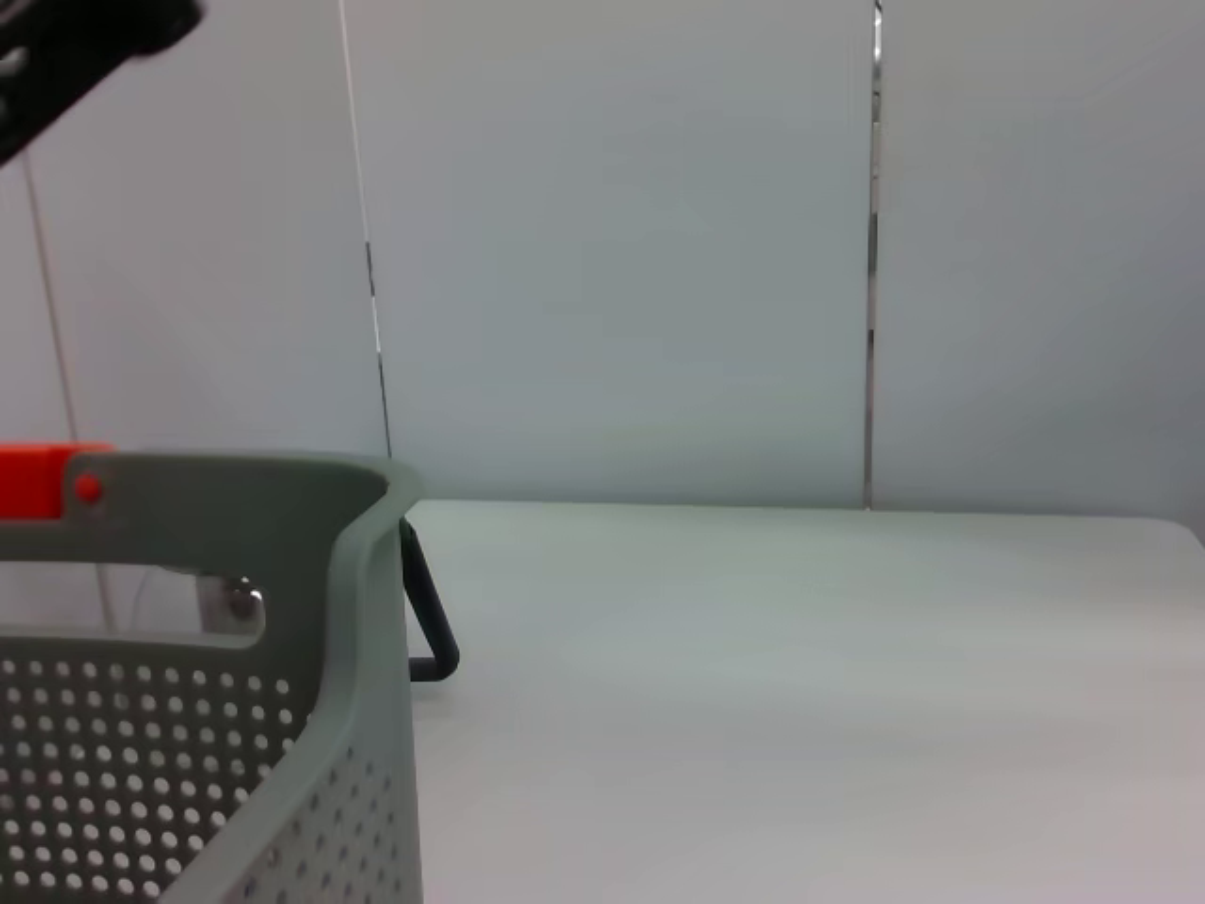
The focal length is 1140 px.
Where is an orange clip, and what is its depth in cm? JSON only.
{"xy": [48, 481], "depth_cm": 36.6}
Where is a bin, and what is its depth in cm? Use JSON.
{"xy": [358, 622], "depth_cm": 25.9}
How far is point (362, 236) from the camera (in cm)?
90.8
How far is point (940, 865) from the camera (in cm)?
44.4
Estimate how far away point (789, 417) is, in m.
0.87
